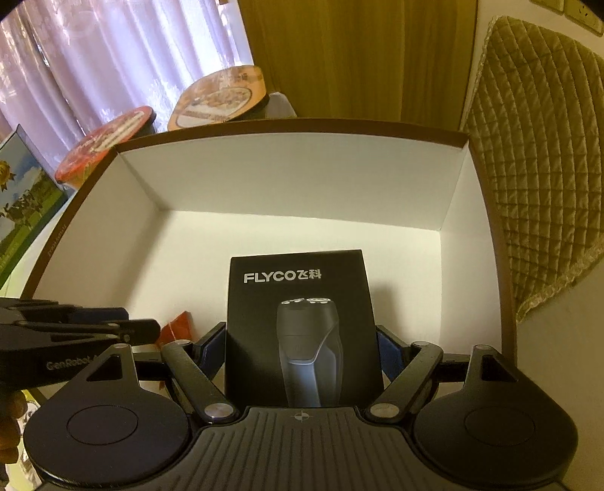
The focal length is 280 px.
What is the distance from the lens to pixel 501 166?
43.8cm

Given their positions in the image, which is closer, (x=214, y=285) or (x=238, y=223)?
(x=214, y=285)

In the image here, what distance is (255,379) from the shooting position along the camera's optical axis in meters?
0.112

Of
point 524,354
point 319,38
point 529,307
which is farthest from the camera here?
point 524,354

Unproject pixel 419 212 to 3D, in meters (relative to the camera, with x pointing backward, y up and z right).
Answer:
(-0.237, 0.044, 0.107)

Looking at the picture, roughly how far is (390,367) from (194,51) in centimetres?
129.3

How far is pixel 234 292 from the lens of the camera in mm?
134

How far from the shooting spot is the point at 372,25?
37.1cm

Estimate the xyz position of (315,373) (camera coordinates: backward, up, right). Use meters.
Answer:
(-0.111, -0.047, 0.006)

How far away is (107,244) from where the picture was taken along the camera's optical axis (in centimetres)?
25.2

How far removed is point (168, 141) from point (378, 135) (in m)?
0.185

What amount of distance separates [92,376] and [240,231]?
0.784 feet

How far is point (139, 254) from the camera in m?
0.295

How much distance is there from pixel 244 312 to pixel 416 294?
0.158m

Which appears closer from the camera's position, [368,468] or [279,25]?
[368,468]

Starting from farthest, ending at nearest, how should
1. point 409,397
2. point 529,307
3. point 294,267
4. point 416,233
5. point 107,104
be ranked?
point 107,104 > point 529,307 > point 416,233 > point 294,267 > point 409,397

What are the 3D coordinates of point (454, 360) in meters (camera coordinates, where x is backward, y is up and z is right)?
(-0.081, -0.034, 0.052)

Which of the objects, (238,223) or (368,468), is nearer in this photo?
(368,468)

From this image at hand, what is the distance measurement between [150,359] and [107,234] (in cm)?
24.0

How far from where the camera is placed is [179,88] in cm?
99.7

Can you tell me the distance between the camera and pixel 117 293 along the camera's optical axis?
0.269 metres

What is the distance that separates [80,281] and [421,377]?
29.5 cm

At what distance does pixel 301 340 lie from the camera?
11.9 centimetres
